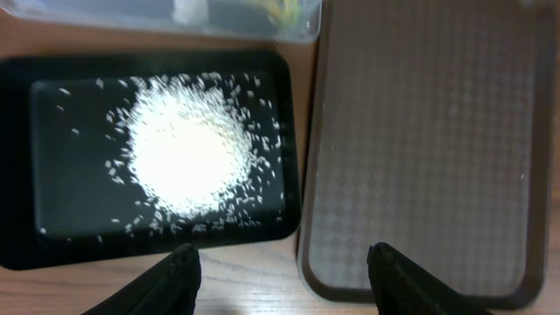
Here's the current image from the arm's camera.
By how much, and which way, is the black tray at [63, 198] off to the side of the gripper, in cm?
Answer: left 21.7 centimetres
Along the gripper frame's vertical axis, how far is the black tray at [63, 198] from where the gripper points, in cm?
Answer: down 8.7 centimetres
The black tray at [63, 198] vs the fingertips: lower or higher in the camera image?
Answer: higher
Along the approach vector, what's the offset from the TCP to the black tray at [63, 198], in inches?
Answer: approximately 6.4 inches
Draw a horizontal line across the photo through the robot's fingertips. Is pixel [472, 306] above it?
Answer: no
